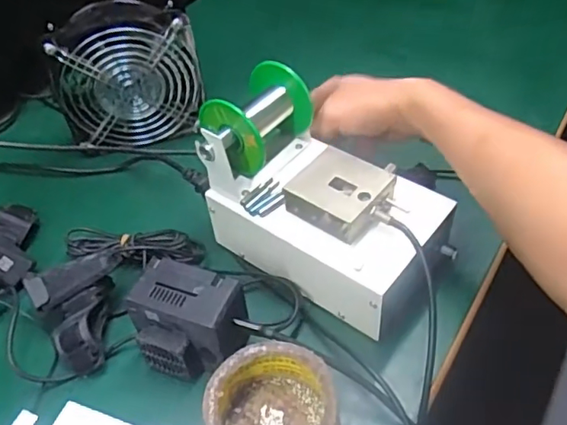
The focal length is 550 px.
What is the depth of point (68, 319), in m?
0.431
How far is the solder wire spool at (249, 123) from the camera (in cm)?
47.8
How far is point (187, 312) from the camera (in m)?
0.390
